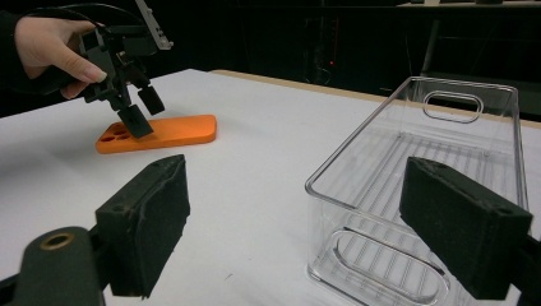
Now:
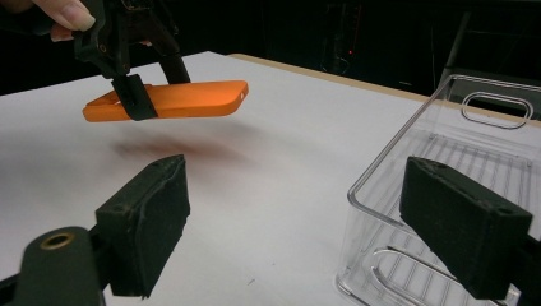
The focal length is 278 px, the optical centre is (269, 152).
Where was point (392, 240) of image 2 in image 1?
[348, 222]
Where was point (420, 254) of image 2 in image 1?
[372, 232]
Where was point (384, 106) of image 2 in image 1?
[357, 110]
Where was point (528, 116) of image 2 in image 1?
[480, 110]
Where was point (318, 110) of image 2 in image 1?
[294, 117]
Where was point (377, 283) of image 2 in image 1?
[341, 266]
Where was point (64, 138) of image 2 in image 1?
[48, 158]
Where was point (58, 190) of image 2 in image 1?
[42, 207]
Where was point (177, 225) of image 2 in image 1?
on the gripper
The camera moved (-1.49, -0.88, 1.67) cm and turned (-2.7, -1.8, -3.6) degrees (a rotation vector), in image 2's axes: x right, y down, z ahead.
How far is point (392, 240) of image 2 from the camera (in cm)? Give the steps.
Same point in image 1: (348, 222)
Lens distortion: small
With the camera's turn undone = (348, 222) rotated by (2.7, 1.8, 3.6) degrees = (352, 214)
Disparity in x = 352 - 392 = -40 px
Pixels from centre = 352 - 269 = 83 px
Depth = (focal length × move right - pixels from centre × move ahead) / disparity = (278 × (-1.49) - 83 × 1.67) / (-40) = (-414.22 - 138.61) / (-40) = -552.83 / (-40) = 13.8 cm
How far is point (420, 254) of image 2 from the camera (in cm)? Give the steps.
Same point in image 1: (372, 232)
Lens distortion: small
With the camera's turn undone = (372, 232) rotated by (2.7, 1.8, 3.6) degrees = (376, 225)
Disparity in x = 376 - 420 = -44 px
Pixels from centre = 376 - 269 = 107 px
Depth = (focal length × move right - pixels from centre × move ahead) / disparity = (278 × (-1.49) - 107 × 1.67) / (-44) = (-414.22 - 178.69) / (-44) = -592.91 / (-44) = 13.5 cm
